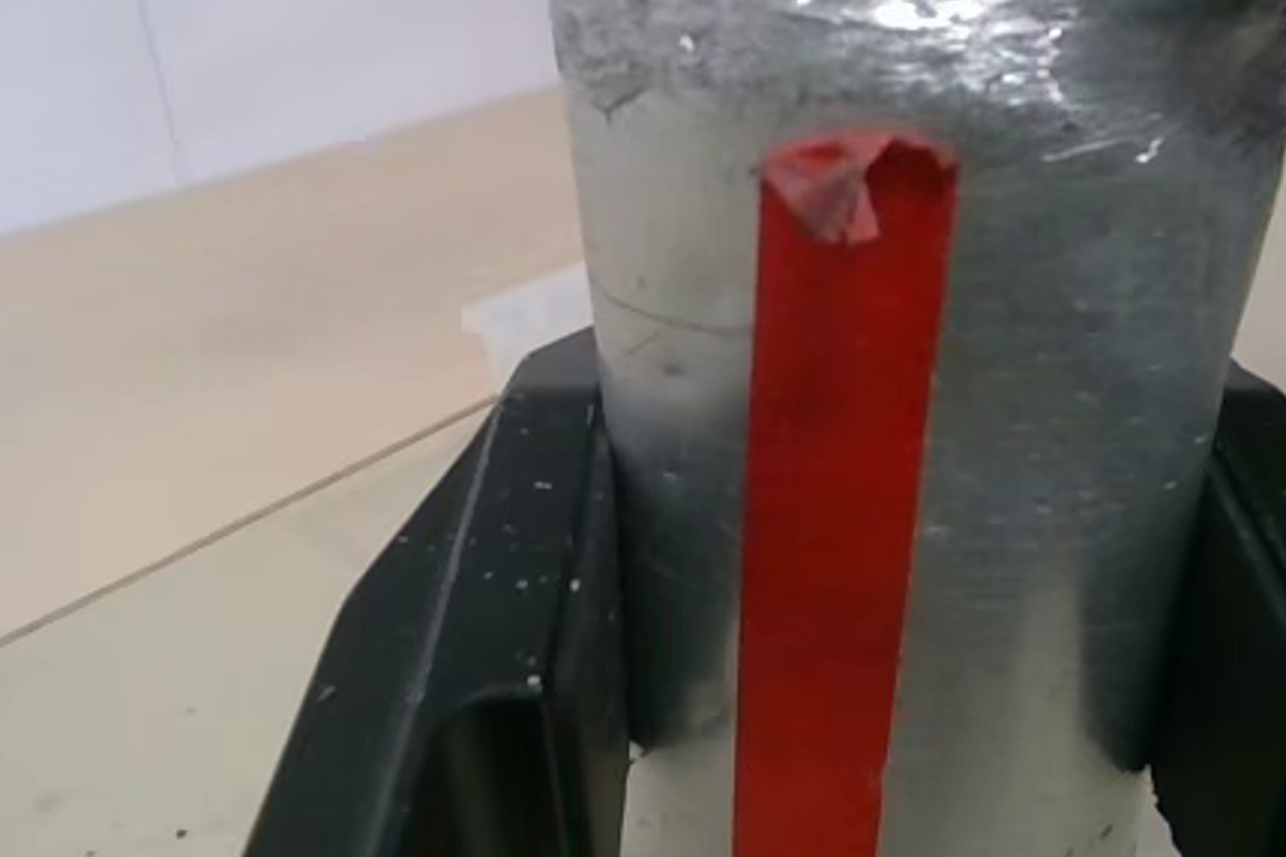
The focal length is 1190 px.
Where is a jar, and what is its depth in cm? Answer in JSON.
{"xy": [918, 438], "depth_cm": 6.1}
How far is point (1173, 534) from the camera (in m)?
0.070
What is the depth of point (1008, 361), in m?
0.060
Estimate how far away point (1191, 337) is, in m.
0.063
